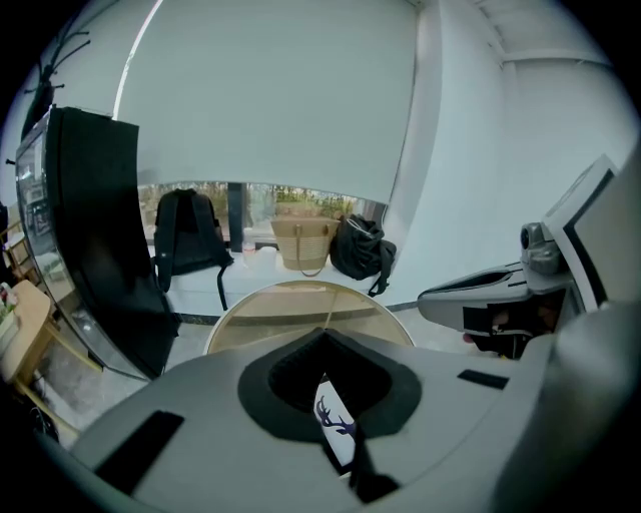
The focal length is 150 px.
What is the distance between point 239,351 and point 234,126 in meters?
0.816

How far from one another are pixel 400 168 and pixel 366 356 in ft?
3.343

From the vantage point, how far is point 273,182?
2.140 ft

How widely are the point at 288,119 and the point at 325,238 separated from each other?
1.936 feet

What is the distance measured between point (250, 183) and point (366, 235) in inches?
23.32

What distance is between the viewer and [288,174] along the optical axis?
25.78 inches

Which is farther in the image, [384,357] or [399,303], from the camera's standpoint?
[399,303]

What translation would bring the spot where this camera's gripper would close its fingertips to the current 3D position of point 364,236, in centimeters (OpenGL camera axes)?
(18.7, 14.1, -58.0)

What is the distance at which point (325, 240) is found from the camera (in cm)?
74.7

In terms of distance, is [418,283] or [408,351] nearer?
[408,351]

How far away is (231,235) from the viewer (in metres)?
0.752

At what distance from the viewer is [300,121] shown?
1.813 feet

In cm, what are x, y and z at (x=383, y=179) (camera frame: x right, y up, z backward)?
(35.3, 44.2, -79.3)

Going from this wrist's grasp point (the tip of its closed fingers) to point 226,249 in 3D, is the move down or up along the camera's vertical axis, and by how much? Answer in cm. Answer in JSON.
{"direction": "up", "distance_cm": 8.0}

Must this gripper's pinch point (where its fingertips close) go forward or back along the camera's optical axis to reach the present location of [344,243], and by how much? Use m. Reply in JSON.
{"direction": "forward", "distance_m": 0.560}

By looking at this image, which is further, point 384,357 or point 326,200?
point 326,200

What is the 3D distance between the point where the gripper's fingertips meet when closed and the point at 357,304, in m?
0.530

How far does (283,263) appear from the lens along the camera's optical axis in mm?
762

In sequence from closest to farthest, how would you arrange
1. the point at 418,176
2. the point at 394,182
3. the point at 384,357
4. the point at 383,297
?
the point at 384,357 → the point at 418,176 → the point at 394,182 → the point at 383,297

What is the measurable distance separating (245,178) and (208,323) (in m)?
0.808

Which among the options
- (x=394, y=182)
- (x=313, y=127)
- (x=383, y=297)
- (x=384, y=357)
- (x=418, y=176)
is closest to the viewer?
(x=384, y=357)

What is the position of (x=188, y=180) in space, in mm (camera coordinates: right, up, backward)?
(-619, 347, -523)

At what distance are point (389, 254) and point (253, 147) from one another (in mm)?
847

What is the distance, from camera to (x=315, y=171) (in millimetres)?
682

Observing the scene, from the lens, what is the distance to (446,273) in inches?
43.38

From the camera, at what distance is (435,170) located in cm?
63.1

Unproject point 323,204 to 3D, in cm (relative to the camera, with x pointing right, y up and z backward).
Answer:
(0.5, 38.1, -110.0)
